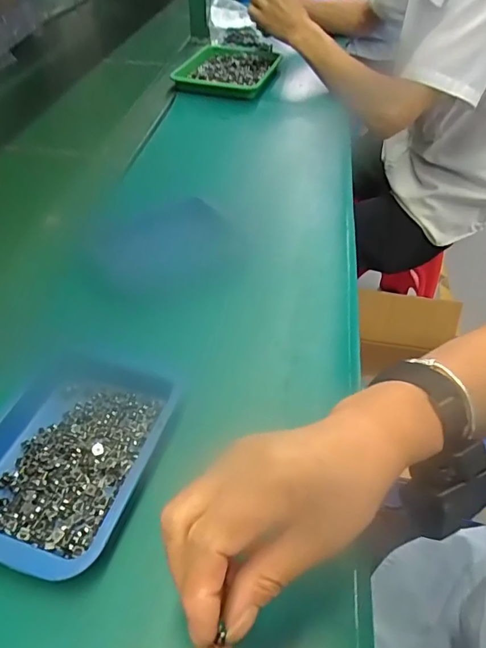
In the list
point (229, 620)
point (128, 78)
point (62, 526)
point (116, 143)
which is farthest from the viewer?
point (128, 78)

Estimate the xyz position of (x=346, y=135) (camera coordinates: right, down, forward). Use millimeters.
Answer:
(157, -287, 689)

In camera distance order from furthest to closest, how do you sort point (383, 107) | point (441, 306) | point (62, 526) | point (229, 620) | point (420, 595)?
1. point (441, 306)
2. point (383, 107)
3. point (420, 595)
4. point (62, 526)
5. point (229, 620)

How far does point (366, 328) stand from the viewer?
112.8 cm

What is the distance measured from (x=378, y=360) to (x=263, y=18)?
794 millimetres

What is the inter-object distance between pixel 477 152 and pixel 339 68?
34.7cm

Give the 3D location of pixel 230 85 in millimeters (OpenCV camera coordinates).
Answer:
(-21, -419, 794)

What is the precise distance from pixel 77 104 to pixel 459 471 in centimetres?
107.9

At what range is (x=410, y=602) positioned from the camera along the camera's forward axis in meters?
0.40

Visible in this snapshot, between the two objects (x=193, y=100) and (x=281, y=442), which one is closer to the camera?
(x=281, y=442)

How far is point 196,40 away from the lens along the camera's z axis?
105.3 centimetres

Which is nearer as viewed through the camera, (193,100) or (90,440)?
(90,440)

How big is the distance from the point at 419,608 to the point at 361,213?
85.2 centimetres

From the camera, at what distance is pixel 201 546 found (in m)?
0.18

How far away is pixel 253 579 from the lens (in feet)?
0.64

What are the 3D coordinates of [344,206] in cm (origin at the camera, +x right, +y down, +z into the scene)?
(12.4, -14.3, 55.5)

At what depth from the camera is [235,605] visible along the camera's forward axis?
19.2 cm

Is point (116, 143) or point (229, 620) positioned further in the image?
point (116, 143)

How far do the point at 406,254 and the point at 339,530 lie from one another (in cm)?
92.6

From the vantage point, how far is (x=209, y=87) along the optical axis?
31.44 inches

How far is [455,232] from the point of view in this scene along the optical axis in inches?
38.69

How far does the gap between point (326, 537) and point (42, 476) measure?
0.659ft

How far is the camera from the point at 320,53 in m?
0.81
